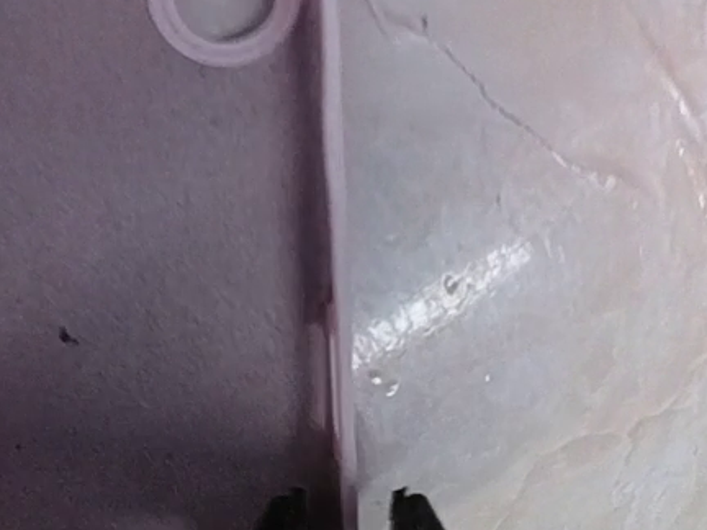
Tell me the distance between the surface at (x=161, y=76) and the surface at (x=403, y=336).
2.4 inches
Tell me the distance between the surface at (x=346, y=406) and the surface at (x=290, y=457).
0.5 inches
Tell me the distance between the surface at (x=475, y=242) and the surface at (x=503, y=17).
1.8 inches
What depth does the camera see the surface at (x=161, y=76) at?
3.3 inches
